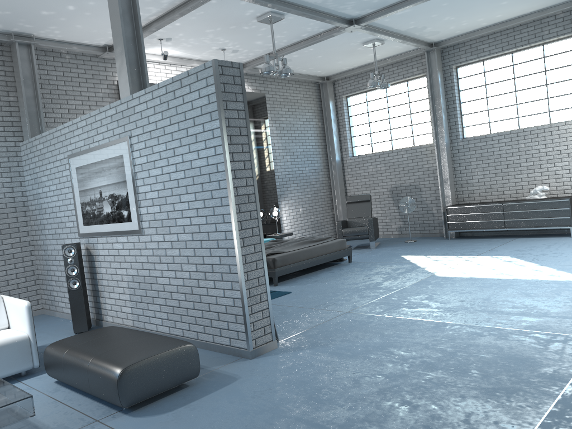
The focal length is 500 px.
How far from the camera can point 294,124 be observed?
451 inches

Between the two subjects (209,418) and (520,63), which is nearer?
(209,418)

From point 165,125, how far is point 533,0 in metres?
6.86

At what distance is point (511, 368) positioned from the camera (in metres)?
3.33

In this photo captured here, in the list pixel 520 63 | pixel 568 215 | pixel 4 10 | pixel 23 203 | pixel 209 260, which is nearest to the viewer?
pixel 209 260

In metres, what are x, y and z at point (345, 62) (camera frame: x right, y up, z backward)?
(1.30, 3.32, -10.84)

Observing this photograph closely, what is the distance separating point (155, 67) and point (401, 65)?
532 centimetres

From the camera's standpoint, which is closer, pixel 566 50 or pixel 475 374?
pixel 475 374

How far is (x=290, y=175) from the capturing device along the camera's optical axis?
11.3m

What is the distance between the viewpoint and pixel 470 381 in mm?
3203

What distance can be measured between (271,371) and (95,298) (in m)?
3.14

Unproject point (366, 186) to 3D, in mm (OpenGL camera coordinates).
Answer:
(1920, 662, -11866)

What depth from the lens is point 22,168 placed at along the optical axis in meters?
7.15

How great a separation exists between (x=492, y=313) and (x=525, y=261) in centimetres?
272

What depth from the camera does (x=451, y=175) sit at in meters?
10.2

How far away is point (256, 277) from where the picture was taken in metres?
4.25

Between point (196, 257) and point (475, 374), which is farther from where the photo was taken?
point (196, 257)

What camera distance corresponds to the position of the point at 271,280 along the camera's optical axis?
7815 mm

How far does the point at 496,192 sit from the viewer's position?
9.79 metres

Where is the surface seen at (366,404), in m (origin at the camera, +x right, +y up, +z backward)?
(0.50, -1.17, -3.05)

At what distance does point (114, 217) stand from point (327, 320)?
257cm

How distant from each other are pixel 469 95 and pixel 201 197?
7.67 m

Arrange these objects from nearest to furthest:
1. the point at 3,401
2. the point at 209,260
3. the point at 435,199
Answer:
1. the point at 3,401
2. the point at 209,260
3. the point at 435,199
